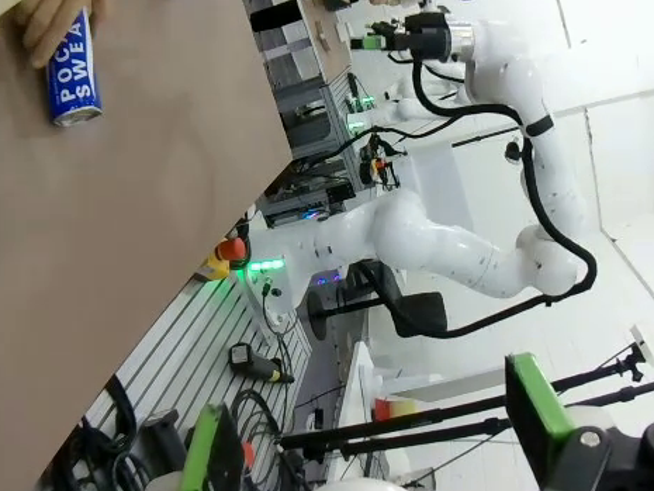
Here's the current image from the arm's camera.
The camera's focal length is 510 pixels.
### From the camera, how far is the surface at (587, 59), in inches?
145.3

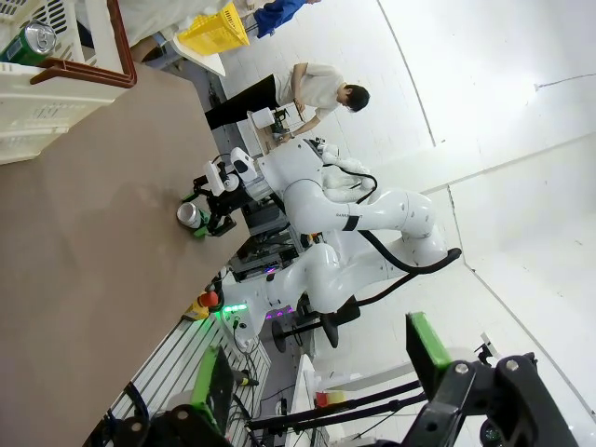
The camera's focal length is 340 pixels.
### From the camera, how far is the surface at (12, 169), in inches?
12.5

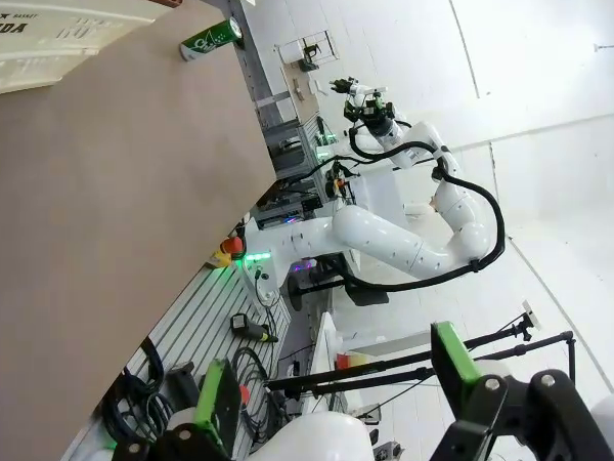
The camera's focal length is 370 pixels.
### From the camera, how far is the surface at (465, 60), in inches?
141.9

